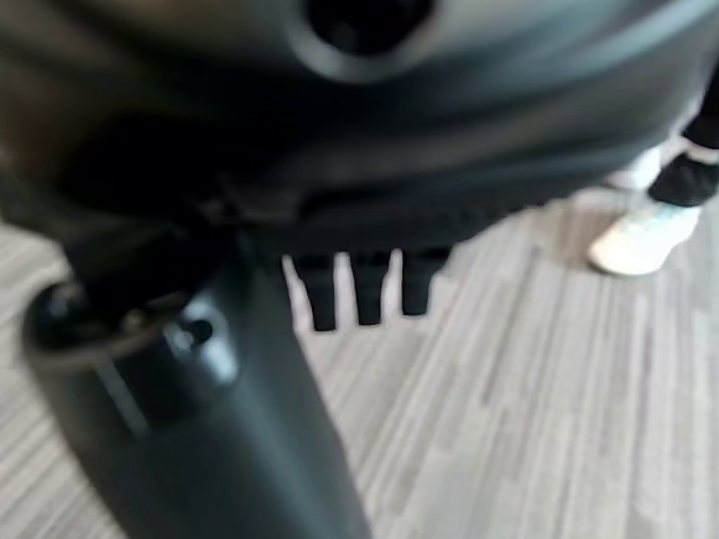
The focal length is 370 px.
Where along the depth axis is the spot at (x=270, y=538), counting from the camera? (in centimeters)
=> Approximately 7.0 centimeters.
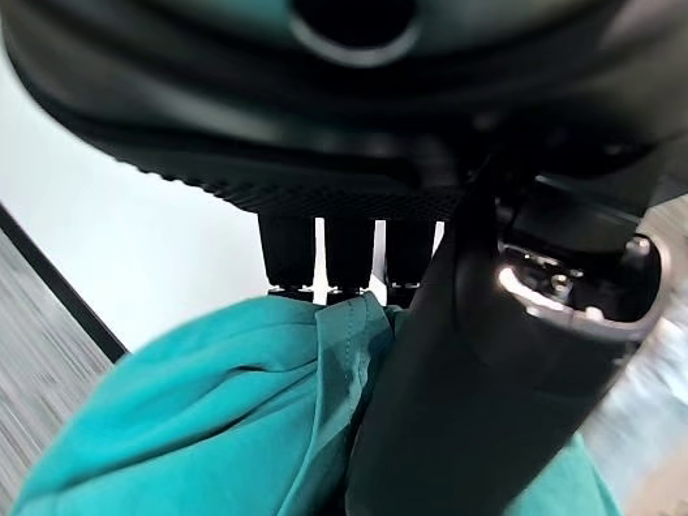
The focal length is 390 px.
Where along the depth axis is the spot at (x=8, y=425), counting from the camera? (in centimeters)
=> Approximately 64.8 centimeters.
